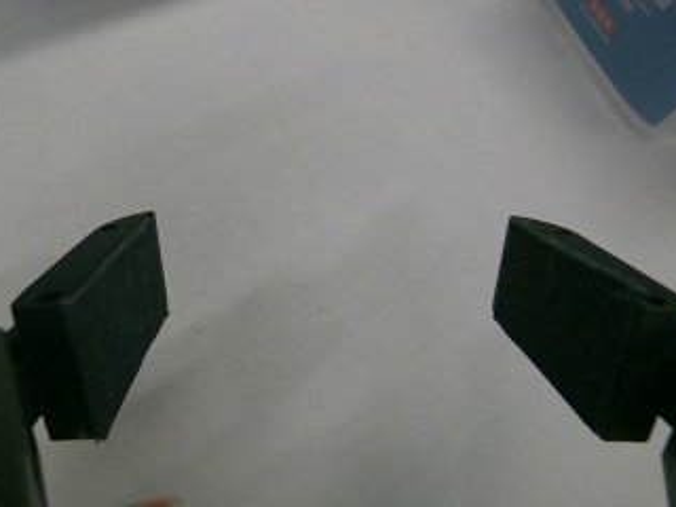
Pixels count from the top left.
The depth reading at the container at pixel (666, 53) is 16 centimeters.
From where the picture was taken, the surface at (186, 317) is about 13 centimeters away.
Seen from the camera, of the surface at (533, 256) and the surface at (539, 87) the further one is the surface at (539, 87).
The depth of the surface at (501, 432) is 13 centimeters.
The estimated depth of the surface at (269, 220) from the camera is 15 centimeters.
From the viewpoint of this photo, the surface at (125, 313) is 8 centimeters away.
